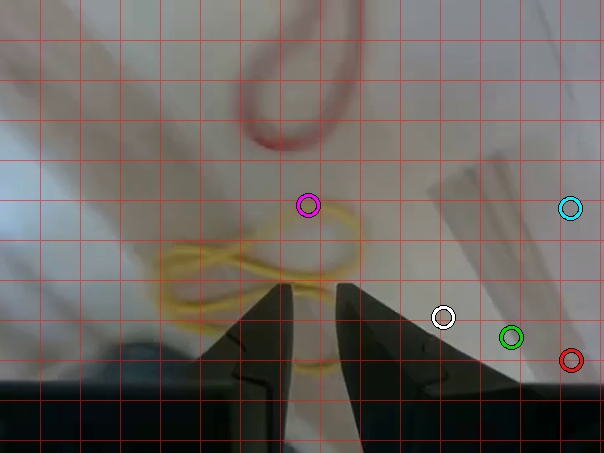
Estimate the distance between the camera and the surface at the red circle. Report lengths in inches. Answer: Approx. 6.3 inches.
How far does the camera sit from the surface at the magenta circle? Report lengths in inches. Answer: Approx. 5.1 inches.
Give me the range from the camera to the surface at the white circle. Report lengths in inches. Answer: Approx. 5.9 inches.
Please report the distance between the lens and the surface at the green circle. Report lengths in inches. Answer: Approx. 6.1 inches.
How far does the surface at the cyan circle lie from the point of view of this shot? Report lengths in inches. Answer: Approx. 5.1 inches.
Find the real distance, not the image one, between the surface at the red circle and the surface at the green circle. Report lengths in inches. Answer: Approx. 1.1 inches.
